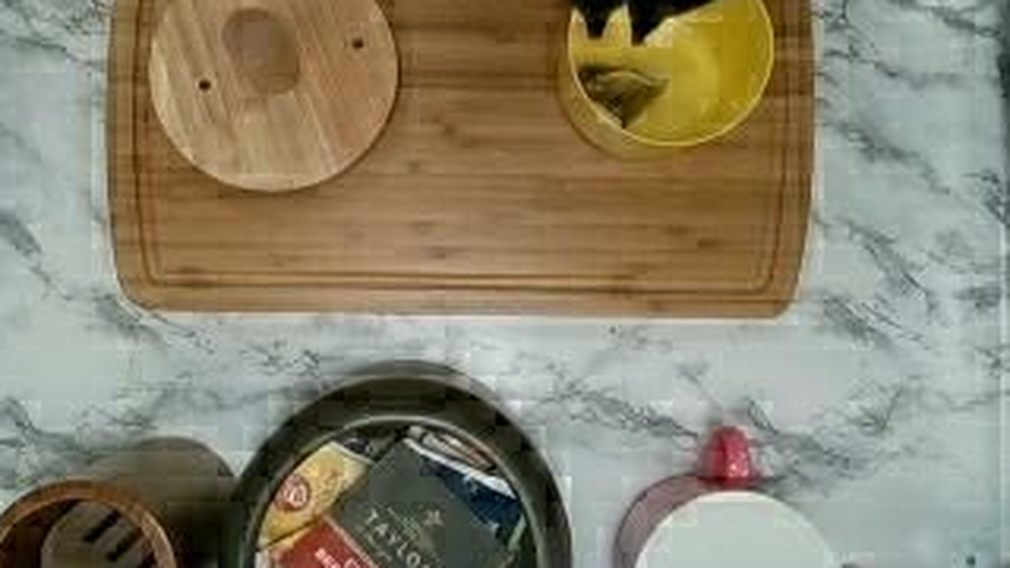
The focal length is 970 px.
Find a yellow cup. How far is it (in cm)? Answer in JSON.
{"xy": [708, 48], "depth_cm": 57.5}
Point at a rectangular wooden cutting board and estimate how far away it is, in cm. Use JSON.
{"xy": [484, 219], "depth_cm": 58.0}
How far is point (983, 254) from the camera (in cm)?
60.5
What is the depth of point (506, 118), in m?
0.586
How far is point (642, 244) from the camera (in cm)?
58.1
